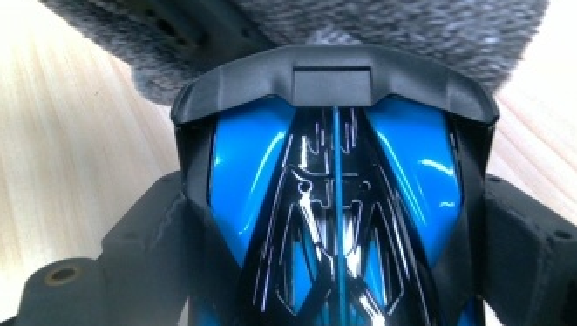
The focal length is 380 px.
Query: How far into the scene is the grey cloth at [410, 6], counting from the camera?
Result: around 9 cm
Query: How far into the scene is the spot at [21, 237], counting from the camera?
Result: around 20 cm
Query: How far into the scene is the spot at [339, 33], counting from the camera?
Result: around 10 cm
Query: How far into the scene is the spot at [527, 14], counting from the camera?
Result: around 9 cm
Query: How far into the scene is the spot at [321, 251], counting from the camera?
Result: around 7 cm
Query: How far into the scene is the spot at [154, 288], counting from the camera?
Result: around 6 cm
